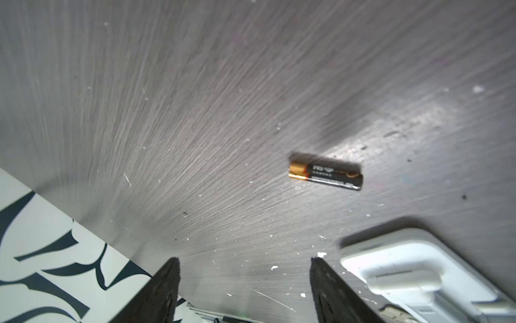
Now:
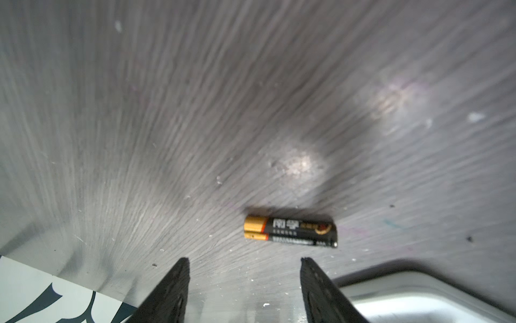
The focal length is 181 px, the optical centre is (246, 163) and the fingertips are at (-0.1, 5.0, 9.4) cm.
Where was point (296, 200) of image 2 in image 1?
[335, 150]
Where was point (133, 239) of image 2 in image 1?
[178, 182]
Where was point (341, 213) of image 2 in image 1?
[367, 165]
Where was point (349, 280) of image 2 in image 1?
[359, 239]
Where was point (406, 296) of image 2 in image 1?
[406, 248]
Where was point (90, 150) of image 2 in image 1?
[184, 90]
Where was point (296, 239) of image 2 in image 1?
[330, 180]
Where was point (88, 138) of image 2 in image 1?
[188, 79]
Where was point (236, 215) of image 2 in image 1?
[281, 161]
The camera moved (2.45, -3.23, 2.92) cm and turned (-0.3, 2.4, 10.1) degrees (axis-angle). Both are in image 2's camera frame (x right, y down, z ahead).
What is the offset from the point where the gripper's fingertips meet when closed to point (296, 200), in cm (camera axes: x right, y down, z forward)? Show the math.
In image 1: (335, 150)
Lens distortion: small
Without the rotation = (335, 150) rotated by (0.3, -2.4, -10.1) degrees = (322, 135)
Disparity in y = 135 - 200 = -65 px
Pixels from centre = 135 - 163 = -28 px
Depth = (focal length * move down - pixels from centre * move ahead) / disparity = (181 * (-3.23) - (-28) * 2.92) / (-65) = (-584.63 - (-81.76)) / (-65) = -502.87 / (-65) = 7.7 cm
Right of the camera = (x - centre x) * depth / focal length = (296 - 246) * 7.7 / 181 = 2.1 cm
Down from the camera = (y - centre y) * depth / focal length = (200 - 163) * 7.7 / 181 = 1.6 cm
From the fingertips = (right, down, depth) - fingertips = (2.1, 1.6, 7.7) - (-0.1, 5.0, 9.4) = (2.2, -3.4, -1.7) cm
Between the fingers? no
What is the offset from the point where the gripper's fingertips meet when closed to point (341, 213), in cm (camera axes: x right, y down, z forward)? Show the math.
In image 1: (367, 165)
Lens distortion: small
Without the rotation = (367, 165) rotated by (0.3, -2.4, -10.1) degrees = (355, 144)
Disparity in y = 144 - 213 = -69 px
Pixels from centre = 144 - 163 = -19 px
Depth = (focal length * move down - pixels from centre * move ahead) / disparity = (181 * (-3.23) - (-19) * 2.92) / (-69) = (-584.63 - (-55.48)) / (-69) = -529.15 / (-69) = 7.7 cm
Right of the camera = (x - centre x) * depth / focal length = (341 - 246) * 7.7 / 181 = 4.0 cm
Down from the camera = (y - centre y) * depth / focal length = (213 - 163) * 7.7 / 181 = 2.1 cm
From the fingertips = (right, down, depth) - fingertips = (4.0, 2.1, 7.7) - (-0.1, 5.0, 9.4) = (4.1, -2.9, -1.7) cm
Between the fingers? no
